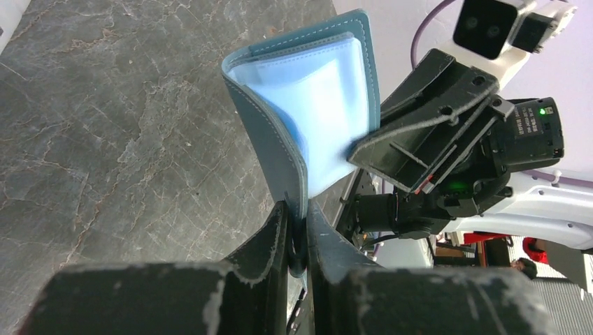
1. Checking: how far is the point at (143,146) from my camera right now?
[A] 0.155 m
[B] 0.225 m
B
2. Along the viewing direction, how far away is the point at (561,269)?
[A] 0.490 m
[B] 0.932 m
B
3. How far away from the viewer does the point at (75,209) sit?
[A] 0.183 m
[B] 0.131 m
A
